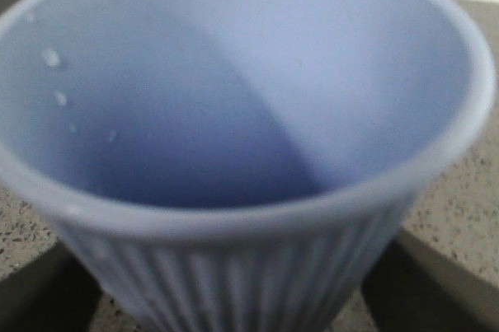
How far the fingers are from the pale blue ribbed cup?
3.7 cm.
